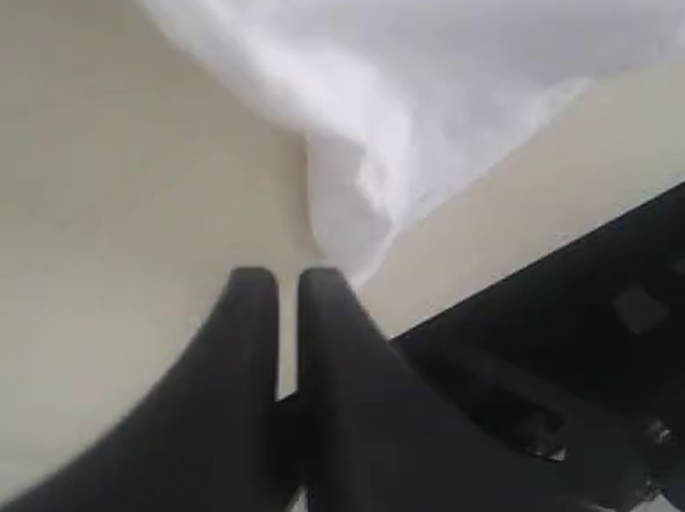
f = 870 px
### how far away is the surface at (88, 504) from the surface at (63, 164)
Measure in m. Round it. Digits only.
0.12

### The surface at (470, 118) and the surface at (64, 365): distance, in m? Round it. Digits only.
0.12

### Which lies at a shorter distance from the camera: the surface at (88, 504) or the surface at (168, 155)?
surface at (88, 504)

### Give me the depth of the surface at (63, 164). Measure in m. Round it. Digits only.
0.18

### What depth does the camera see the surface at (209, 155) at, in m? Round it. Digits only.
0.20

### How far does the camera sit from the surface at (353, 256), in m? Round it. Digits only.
0.25

